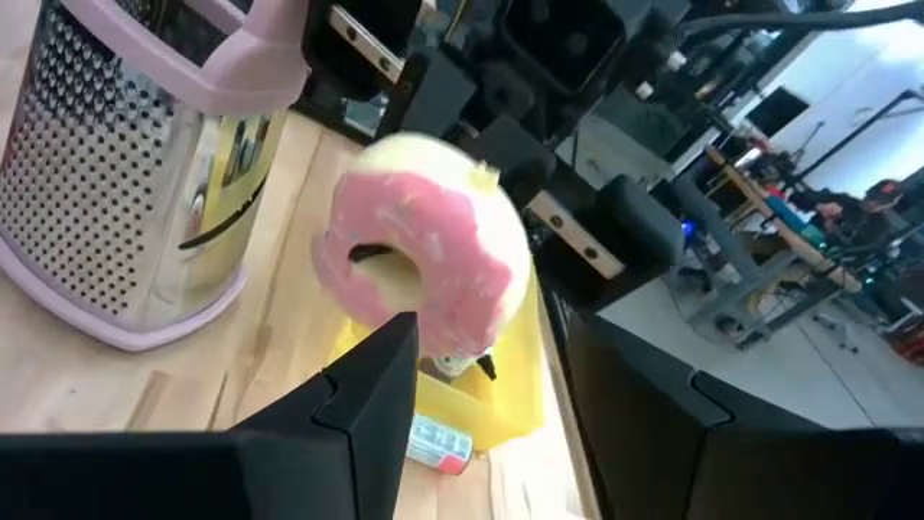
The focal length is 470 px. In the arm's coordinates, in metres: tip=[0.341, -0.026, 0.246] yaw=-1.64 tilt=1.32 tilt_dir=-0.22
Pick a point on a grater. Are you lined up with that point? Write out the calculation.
Grater: pixel (165, 78)
Where the gripper would land if lowered straight down: below the image
Gap right in the image ≈ -0.132 m
Gap up in the image ≈ 0.141 m
Image right, in the arm's axes = (cos(yaw), sin(yaw)) = (cos(-1.64), sin(-1.64)) = (-0.069, -0.998)
Image up, in the arm's axes = (-sin(yaw), cos(yaw)) = (0.998, -0.069)
Move = gap right × image right + gap up × image up = -0.132 × (-0.069, -0.998) + 0.141 × (0.998, -0.069) = (0.150, 0.122) m
New position = tip + move = (0.341, -0.026) + (0.150, 0.122) = (0.491, 0.096) m
Length of the move = √(0.150² + 0.122²) = 0.193 m
Lined up (within 0.02 m)? 0.193 ≥ 0.02, so no
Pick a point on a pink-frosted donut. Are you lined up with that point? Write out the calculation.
Pink-frosted donut: pixel (422, 202)
Where the gripper would land if lowered straight down: below the image
Gap right in the image ≈ -0.025 m
Gap up in the image ≈ 0.035 m
Image right, in the arm's axes = (cos(yaw), sin(yaw)) = (cos(-1.64), sin(-1.64)) = (-0.069, -0.998)
Image up, in the arm's axes = (-sin(yaw), cos(yaw)) = (0.998, -0.069)
Move = gap right × image right + gap up × image up = -0.025 × (-0.069, -0.998) + 0.035 × (0.998, -0.069) = (0.037, 0.023) m
New position = tip + move = (0.341, -0.026) + (0.037, 0.023) = (0.378, -0.003) m
Length of the move = √(0.037² + 0.023²) = 0.044 m
Lined up (within 0.02 m)? 0.044 ≥ 0.02, so no
